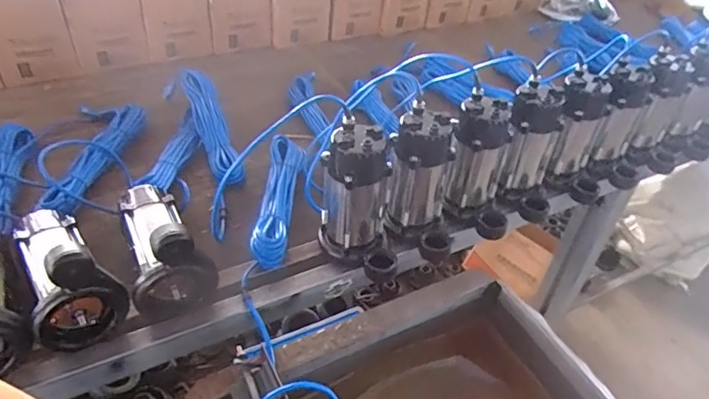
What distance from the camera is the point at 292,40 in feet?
4.831

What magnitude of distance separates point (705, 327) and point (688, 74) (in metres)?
1.192

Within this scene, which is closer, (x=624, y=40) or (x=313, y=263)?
(x=313, y=263)

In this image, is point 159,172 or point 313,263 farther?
point 159,172

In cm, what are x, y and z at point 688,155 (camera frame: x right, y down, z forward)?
(78.1, -10.2, 119.4)

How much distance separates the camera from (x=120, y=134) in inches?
42.21

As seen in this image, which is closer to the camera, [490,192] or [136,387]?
[490,192]

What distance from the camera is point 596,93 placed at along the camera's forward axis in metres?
0.972

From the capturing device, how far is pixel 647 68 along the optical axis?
1017 millimetres

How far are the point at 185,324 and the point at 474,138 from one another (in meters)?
0.561

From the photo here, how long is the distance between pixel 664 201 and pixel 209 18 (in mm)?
1772

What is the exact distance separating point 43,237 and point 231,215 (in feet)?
1.042

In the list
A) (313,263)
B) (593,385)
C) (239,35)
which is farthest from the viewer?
(239,35)

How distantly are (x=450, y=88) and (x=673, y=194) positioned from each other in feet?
4.199

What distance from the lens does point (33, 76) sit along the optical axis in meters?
1.260

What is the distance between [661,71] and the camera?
3.393 ft

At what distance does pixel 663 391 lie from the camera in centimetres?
179.4

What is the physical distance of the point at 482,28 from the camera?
5.784 ft

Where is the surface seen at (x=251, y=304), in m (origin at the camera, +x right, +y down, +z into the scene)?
(-0.162, 0.165, 0.804)

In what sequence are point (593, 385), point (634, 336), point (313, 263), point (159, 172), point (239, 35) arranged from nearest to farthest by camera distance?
point (593, 385) < point (313, 263) < point (159, 172) < point (239, 35) < point (634, 336)

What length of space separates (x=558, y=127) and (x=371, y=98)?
429mm

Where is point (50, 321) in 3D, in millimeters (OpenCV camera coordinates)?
(-415, 166, 696)

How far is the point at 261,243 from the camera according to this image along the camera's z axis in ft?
2.790
